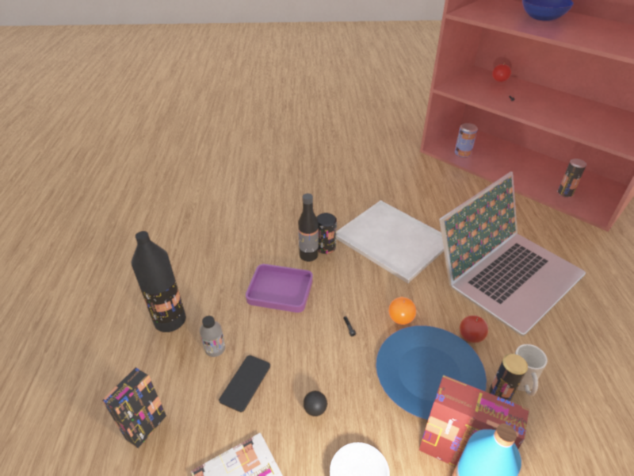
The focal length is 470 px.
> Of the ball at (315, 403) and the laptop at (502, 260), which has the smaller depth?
The ball.
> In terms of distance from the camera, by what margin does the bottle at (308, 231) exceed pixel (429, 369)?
0.21 m.
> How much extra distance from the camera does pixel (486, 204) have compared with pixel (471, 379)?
0.26 m.
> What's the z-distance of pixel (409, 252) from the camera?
1.49 m.
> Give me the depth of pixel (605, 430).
1.05 m.
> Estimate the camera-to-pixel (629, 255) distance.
1.48 m.
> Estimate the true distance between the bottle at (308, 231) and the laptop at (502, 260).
0.61 m.
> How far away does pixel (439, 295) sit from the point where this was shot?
1.35 m.
